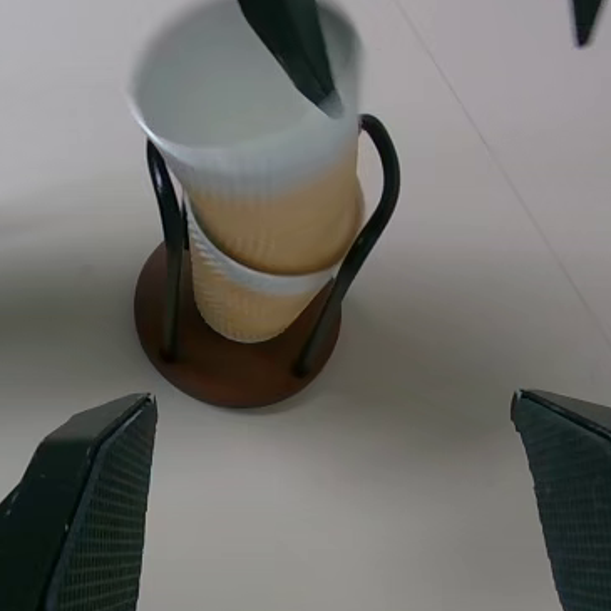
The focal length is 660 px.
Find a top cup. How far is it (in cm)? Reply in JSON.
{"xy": [265, 164], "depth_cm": 18.5}
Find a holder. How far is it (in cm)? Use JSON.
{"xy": [213, 369], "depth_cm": 31.6}
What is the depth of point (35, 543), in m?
0.06
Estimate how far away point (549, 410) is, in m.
0.09
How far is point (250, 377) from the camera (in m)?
0.32
